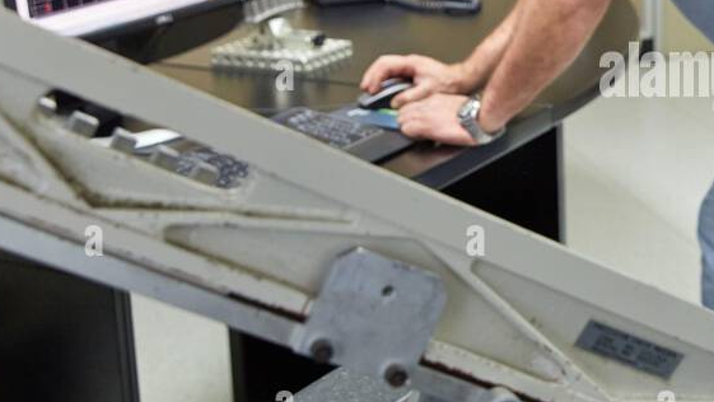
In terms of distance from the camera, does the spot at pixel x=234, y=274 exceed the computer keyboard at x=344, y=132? No.
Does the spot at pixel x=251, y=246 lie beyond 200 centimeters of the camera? No.
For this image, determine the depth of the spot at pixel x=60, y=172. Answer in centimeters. 138 centimeters.
